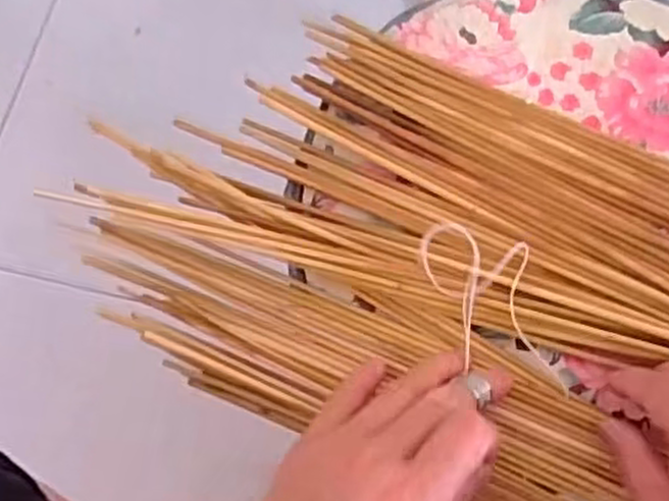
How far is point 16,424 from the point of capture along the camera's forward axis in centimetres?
80.8

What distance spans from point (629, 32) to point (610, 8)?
0.060 ft

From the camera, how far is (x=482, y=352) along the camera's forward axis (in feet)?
1.241

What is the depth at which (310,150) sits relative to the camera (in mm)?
438

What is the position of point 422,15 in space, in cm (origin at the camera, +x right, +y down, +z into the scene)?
(5.3, -13.2, 45.2)

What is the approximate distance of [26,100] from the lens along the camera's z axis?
0.864 metres

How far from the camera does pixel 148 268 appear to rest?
430 mm

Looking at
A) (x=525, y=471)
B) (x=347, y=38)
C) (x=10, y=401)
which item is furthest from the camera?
(x=10, y=401)

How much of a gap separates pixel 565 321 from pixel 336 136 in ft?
0.520

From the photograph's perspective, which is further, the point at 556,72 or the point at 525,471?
the point at 556,72

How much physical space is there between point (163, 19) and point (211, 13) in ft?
0.157

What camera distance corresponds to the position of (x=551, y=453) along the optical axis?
36.1 centimetres

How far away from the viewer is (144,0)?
880mm

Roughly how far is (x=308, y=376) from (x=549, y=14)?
0.242 m

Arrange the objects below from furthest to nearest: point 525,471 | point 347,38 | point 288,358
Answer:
1. point 347,38
2. point 288,358
3. point 525,471

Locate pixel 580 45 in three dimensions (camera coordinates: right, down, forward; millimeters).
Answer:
(139, -116, 430)

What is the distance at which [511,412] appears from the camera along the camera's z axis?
367mm

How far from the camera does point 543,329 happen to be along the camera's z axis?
379 mm

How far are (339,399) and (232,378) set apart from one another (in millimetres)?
68

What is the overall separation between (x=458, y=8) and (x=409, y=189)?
11.4 centimetres

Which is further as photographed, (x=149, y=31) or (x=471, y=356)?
(x=149, y=31)

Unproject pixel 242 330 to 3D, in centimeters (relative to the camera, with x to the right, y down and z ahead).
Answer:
(-4.3, 4.1, 41.1)

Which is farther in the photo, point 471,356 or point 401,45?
point 401,45
